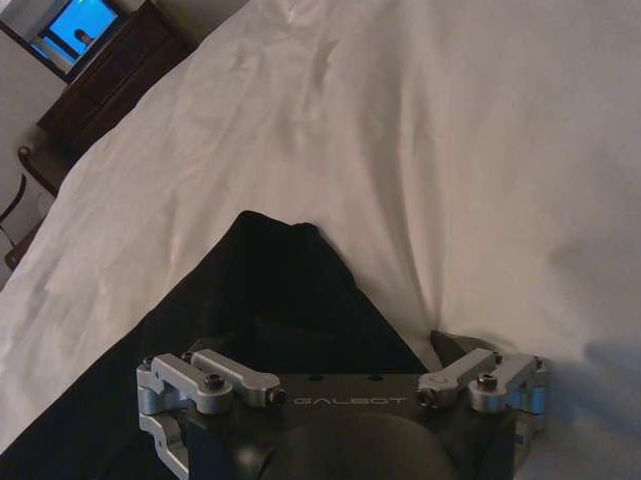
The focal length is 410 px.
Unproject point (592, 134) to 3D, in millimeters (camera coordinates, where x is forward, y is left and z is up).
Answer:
(181, -121, 47)

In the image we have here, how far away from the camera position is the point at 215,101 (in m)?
0.662

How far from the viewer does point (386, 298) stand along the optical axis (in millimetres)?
211

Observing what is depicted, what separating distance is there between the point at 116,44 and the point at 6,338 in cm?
264.7

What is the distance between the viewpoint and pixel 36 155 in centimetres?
274.0

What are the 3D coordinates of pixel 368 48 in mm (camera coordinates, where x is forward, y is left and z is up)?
(366, -43, 172)

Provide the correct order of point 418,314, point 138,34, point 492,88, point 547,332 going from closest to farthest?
point 547,332, point 418,314, point 492,88, point 138,34

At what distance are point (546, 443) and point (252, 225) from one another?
0.208 meters

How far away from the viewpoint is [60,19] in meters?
2.917

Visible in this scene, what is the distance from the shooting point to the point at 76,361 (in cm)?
41.2

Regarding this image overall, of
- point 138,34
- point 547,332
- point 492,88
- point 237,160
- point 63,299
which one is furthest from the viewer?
point 138,34

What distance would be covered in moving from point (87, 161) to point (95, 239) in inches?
34.69

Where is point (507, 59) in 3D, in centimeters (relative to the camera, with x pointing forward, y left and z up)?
(23.7, -10.8, 10.5)

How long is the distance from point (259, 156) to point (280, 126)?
35 millimetres

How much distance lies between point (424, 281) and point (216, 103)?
55.1 centimetres

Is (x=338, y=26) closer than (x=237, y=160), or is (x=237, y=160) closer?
(x=237, y=160)

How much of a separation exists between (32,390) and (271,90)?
0.448 metres

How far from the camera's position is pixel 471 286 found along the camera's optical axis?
0.606ft

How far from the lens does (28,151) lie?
8.708ft

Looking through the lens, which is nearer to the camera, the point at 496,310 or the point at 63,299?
the point at 496,310

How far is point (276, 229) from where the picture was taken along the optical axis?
11.16 inches

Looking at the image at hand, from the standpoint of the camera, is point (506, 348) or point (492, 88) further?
point (492, 88)

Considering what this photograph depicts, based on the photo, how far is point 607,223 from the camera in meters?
0.160
